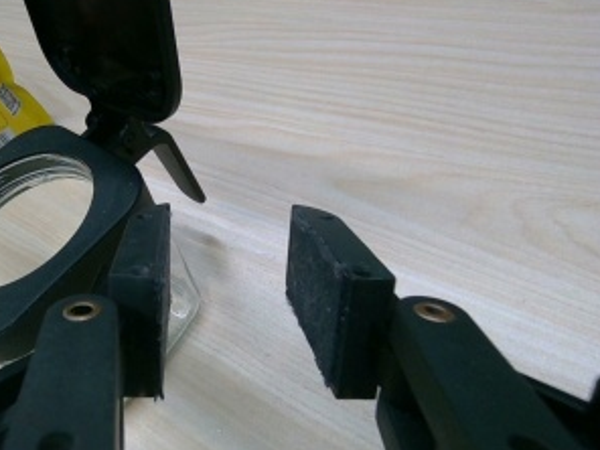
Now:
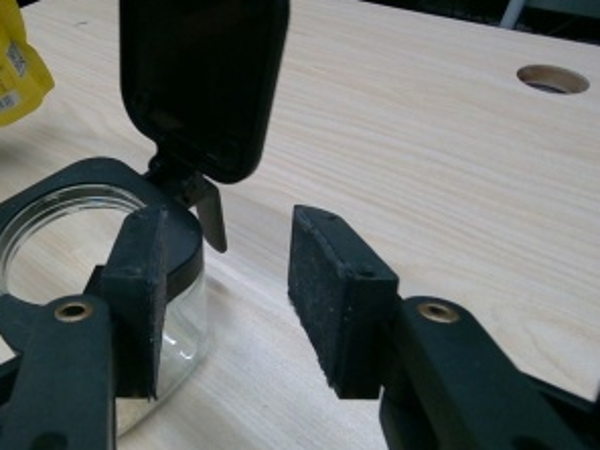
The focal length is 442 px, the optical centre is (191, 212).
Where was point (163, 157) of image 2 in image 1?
[99, 111]
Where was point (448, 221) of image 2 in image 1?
[455, 120]
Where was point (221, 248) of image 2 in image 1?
[200, 198]
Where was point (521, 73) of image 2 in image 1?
out of view
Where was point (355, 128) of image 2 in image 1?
[341, 41]
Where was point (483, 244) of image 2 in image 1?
[497, 136]
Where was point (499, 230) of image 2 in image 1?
[515, 117]
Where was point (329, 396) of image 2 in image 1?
hidden
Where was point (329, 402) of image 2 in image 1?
hidden
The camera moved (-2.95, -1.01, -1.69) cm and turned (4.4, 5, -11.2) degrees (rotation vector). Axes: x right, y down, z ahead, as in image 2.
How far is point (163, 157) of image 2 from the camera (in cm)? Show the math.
Same point in image 1: (99, 111)
Lens distortion: small
Corrected for the turn = (99, 111) rotated by (-4.4, -5, 11.2) degrees = (78, 125)
Disparity in x = 78 - 163 = -85 px
Pixels from centre = 78 - 191 = -113 px
Depth = (focal length * move right - pixels from centre * move ahead) / disparity = (442 * (-2.95) - (-113) * (-1.69)) / (-85) = (-1303.9 - 190.97) / (-85) = -1494.87 / (-85) = 17.6 cm
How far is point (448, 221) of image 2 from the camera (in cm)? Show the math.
Same point in image 1: (455, 120)
Lens distortion: small
Corrected for the turn = (455, 120) rotated by (-4.4, -5, 11.2) degrees = (412, 204)
Disparity in x = 412 - 448 = -36 px
Pixels from centre = 412 - 191 = 221 px
Depth = (focal length * move right - pixels from centre * move ahead) / disparity = (442 * (-2.95) - 221 * (-1.69)) / (-36) = (-1303.9 - (-373.49)) / (-36) = -930.41 / (-36) = 25.8 cm
